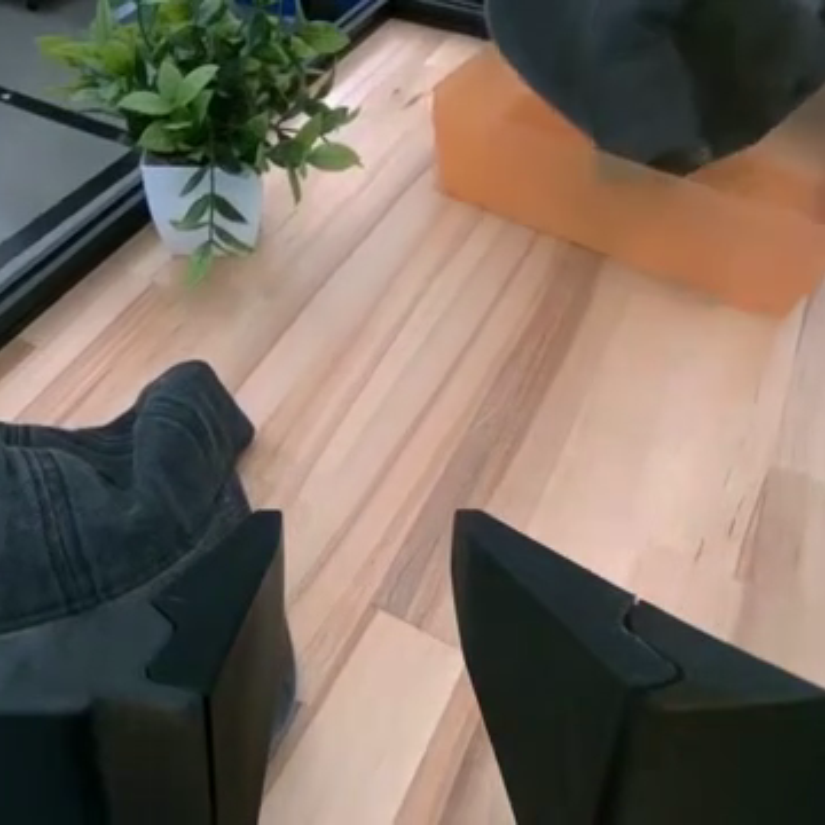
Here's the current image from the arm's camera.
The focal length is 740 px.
Input: On the screen, which way vertically is the orange tray at column 739, row 230 from the dark grey hat at column 677, row 76? Up or down?
A. down
B. up
Output: A. down
Input: If we drive the gripper forward 24 cm, do the fingertips stop short of the point where they'd be even with the orange tray at column 739, row 230?
A. No
B. Yes
Output: B. Yes
Input: State which side of the image the orange tray at column 739, row 230 should be moved toward to align with the gripper.
A. right
B. left
Output: B. left
Input: If the gripper were moved 60 cm forward, would its fingertips pass beyond the dark grey hat at column 677, row 76?
A. No
B. Yes
Output: B. Yes
Input: Along the horizontal axis, is the dark grey hat at column 677, row 76 left of the end effector?
A. Yes
B. No
Output: B. No
